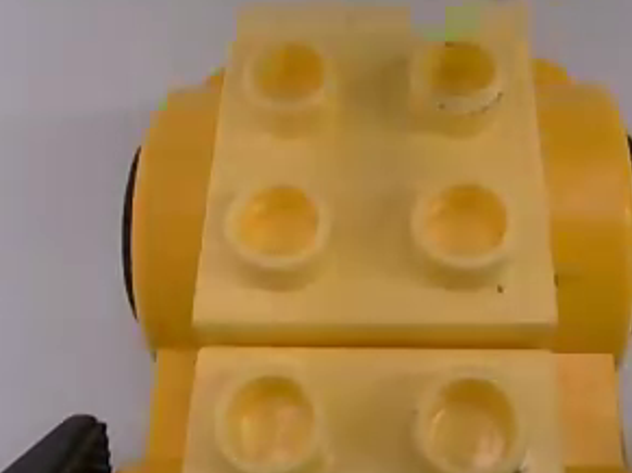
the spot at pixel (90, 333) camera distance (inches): 4.8
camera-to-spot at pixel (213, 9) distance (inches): 5.8
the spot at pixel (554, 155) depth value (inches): 3.4
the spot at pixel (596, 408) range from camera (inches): 3.3
